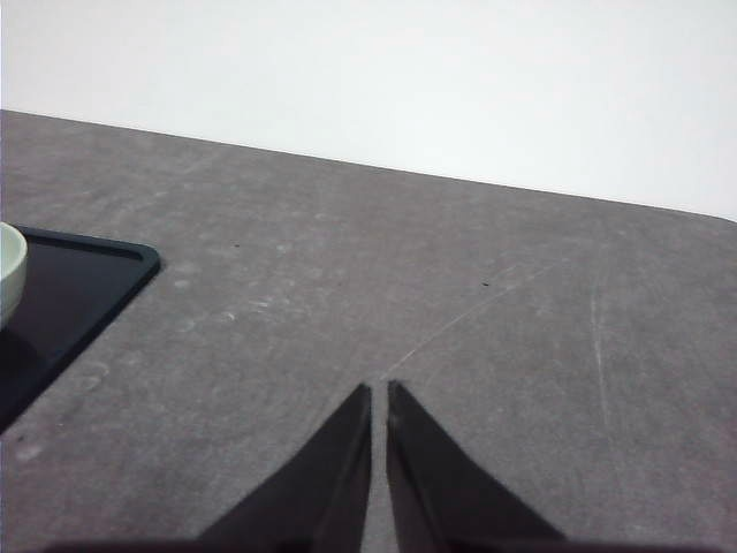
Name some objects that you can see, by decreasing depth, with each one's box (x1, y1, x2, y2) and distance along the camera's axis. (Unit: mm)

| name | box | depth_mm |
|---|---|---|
| black tray | [0, 226, 160, 433] | 378 |
| light green bowl | [0, 222, 28, 329] | 316 |

